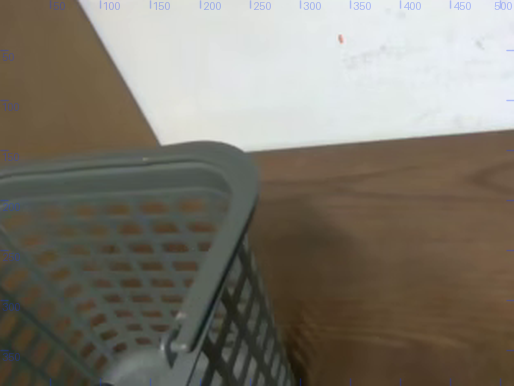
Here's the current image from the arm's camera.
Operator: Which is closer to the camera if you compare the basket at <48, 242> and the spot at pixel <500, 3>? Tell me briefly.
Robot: The basket at <48, 242>, it seems.
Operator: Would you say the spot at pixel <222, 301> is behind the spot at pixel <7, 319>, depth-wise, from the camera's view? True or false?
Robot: False.
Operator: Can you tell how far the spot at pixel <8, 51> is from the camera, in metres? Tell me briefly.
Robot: Approximately 0.675 metres.
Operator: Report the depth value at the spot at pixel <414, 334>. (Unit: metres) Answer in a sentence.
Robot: I'd say 0.536 metres.
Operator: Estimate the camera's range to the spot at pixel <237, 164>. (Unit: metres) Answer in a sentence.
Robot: The camera is 0.373 metres from the spot at pixel <237, 164>.
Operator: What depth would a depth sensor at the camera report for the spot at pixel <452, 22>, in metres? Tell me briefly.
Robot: About 0.649 metres.
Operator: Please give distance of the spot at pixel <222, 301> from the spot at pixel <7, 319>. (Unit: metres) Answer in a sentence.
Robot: My estimate is 0.264 metres.
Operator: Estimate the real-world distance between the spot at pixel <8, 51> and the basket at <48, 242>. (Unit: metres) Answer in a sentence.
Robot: My estimate is 0.287 metres.
